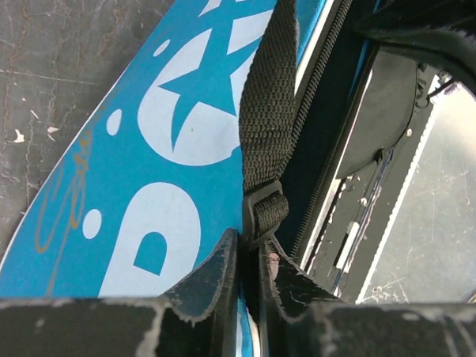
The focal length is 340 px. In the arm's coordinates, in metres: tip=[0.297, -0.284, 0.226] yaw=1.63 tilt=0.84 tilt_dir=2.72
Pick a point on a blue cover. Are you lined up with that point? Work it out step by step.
Blue cover: at (134, 209)
Going straight down, the gripper lands at: (150, 178)
Offset right in the picture ≈ -0.037 m
Offset up in the picture ≈ 0.001 m
Picture right, in the arm's axes = (cos(yaw), sin(yaw)) = (cos(1.63), sin(1.63)) = (-0.059, 0.998)
Picture up, in the arm's axes = (-sin(yaw), cos(yaw)) = (-0.998, -0.059)
Move = offset right * picture right + offset up * picture up = -0.037 * (-0.059, 0.998) + 0.001 * (-0.998, -0.059) = (0.001, -0.037) m
New position = tip + move = (0.297, -0.284) + (0.001, -0.037) = (0.298, -0.321) m
Distance to move = sqrt(0.001^2 + (-0.037)^2) = 0.037 m
Lined up (within 0.02 m)? 0.037 >= 0.02, so no
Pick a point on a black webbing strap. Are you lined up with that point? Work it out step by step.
Black webbing strap: at (267, 99)
Going straight down, the gripper lands at: (150, 178)
Offset right in the picture ≈ -0.001 m
Offset up in the picture ≈ 0.055 m
Picture right, in the arm's axes = (cos(yaw), sin(yaw)) = (cos(1.63), sin(1.63)) = (-0.059, 0.998)
Picture up, in the arm's axes = (-sin(yaw), cos(yaw)) = (-0.998, -0.059)
Move = offset right * picture right + offset up * picture up = -0.001 * (-0.059, 0.998) + 0.055 * (-0.998, -0.059) = (-0.055, -0.004) m
New position = tip + move = (0.297, -0.284) + (-0.055, -0.004) = (0.242, -0.288) m
Distance to move = sqrt((-0.055)^2 + (-0.004)^2) = 0.055 m
Lined up (within 0.02 m)? 0.055 >= 0.02, so no
